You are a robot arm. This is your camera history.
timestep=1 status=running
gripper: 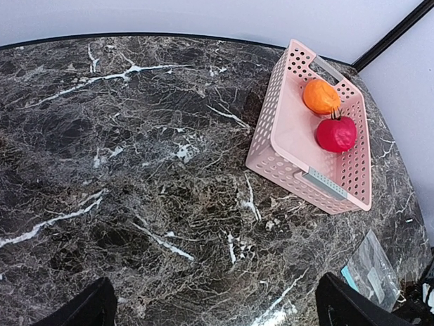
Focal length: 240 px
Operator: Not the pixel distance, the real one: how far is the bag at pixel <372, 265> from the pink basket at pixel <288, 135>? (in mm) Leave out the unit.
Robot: 321
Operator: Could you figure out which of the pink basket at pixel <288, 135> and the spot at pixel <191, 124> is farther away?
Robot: pink basket at pixel <288, 135>
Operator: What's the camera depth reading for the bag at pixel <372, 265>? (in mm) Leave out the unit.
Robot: 393
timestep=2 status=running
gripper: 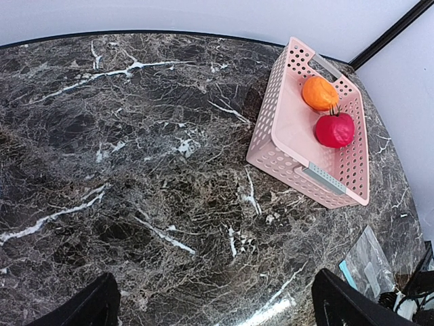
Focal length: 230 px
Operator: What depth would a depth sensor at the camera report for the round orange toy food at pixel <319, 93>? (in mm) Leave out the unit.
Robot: 415
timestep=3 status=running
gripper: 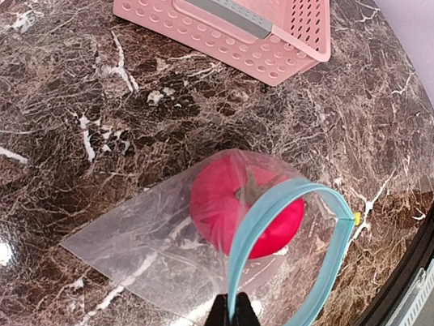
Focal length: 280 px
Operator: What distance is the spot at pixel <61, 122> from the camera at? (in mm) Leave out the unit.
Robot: 200
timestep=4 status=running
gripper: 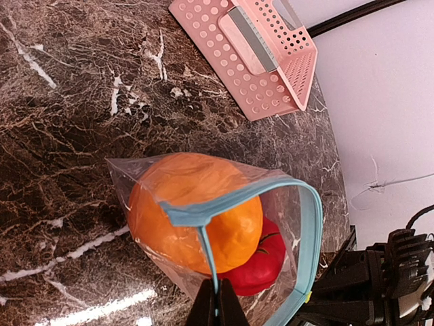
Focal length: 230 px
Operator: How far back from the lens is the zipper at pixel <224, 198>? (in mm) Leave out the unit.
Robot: 88
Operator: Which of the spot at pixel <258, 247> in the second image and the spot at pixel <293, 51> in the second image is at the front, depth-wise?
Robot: spot at pixel <258, 247> in the second image
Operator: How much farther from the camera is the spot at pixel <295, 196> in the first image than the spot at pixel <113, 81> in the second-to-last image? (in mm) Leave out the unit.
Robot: 150
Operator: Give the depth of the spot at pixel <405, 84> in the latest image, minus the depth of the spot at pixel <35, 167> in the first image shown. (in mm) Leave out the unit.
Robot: 296
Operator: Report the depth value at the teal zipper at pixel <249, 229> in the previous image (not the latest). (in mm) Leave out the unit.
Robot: 93
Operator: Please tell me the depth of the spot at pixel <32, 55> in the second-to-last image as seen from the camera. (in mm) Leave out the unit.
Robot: 198
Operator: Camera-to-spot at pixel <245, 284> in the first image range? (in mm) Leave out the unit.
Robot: 287
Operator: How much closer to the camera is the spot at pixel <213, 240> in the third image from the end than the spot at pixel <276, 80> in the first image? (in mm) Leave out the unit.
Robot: 113
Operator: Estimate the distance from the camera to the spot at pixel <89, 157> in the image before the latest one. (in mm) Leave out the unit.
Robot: 204
